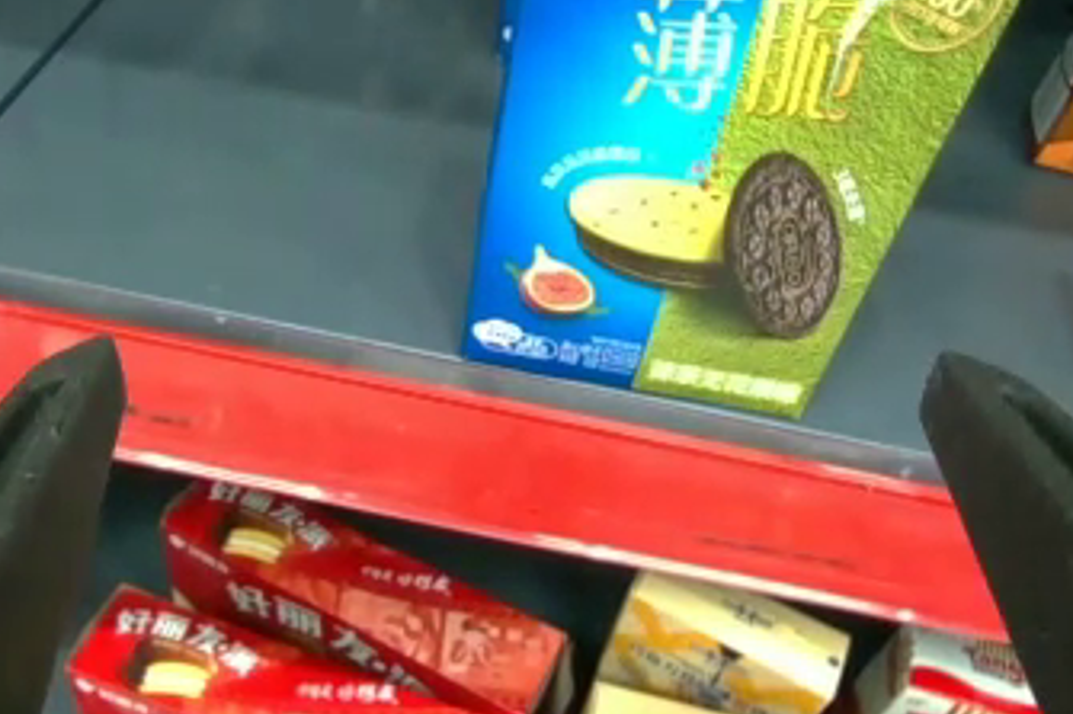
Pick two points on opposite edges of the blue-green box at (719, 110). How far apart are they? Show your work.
Physical size ≈ 8.9 cm
Edges: (505, 86), (950, 137)
Size in pixels = √((950 − 505)² + (137 − 86)²) = 448 px
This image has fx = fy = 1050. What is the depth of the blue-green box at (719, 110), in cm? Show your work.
Depth = focal length × physical size / size in pixels = 1050 × 8.9 / 448 = 20.9 cm
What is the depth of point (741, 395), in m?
0.258
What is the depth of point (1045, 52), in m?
0.413
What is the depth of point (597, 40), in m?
0.199
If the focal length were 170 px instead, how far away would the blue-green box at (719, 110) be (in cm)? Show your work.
Depth = focal length × physical size / size in pixels = 170 × 8.9 / 448 = 3.4 cm
